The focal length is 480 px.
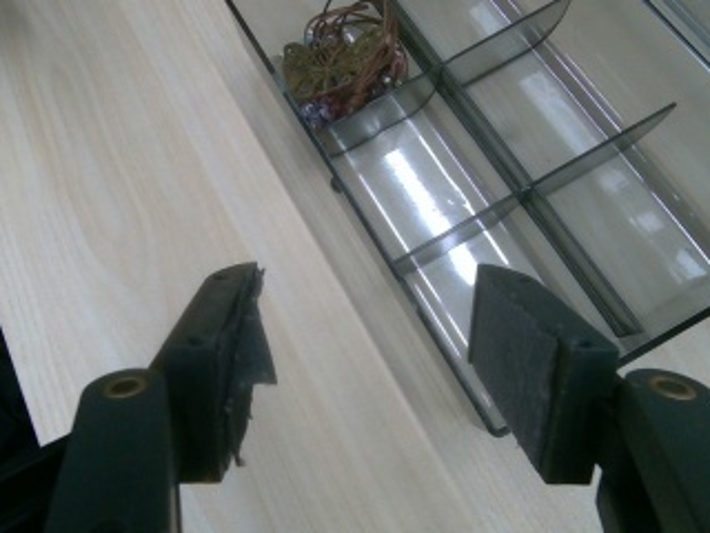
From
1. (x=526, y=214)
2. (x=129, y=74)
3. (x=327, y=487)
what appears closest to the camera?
(x=327, y=487)

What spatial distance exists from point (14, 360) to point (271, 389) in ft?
0.37

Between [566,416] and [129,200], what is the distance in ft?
0.64

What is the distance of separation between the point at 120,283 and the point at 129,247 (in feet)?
0.05

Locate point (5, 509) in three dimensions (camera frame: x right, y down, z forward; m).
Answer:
(-0.043, 0.030, 0.056)

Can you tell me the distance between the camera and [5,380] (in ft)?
0.91

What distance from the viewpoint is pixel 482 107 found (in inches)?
8.18

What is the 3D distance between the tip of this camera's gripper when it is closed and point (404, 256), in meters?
0.08

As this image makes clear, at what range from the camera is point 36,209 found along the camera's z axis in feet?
0.68

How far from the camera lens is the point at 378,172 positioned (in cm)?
20.4

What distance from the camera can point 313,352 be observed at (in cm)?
18.8

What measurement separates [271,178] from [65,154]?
100 millimetres

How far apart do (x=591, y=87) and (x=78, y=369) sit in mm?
243

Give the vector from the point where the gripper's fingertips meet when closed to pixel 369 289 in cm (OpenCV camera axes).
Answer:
(0.5, 0.3, 8.0)

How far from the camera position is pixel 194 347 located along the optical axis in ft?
0.23

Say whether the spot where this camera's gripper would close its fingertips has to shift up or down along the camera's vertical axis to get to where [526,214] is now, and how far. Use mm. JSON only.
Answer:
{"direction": "up", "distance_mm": 27}

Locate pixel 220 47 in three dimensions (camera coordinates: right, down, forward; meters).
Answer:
(-0.064, -0.103, 0.223)

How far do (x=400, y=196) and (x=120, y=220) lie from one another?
12.2cm

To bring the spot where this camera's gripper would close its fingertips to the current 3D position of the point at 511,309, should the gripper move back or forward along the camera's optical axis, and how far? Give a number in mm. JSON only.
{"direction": "back", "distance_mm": 26}

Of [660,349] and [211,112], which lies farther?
[211,112]

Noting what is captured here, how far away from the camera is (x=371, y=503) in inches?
6.85

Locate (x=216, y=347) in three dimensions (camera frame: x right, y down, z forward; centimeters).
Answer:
(-2.1, 1.2, 7.1)

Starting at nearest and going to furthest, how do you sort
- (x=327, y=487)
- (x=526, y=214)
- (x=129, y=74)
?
1. (x=327, y=487)
2. (x=526, y=214)
3. (x=129, y=74)

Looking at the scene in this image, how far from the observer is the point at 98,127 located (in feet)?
0.71

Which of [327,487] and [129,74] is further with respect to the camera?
[129,74]

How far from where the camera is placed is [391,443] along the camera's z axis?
0.585 ft
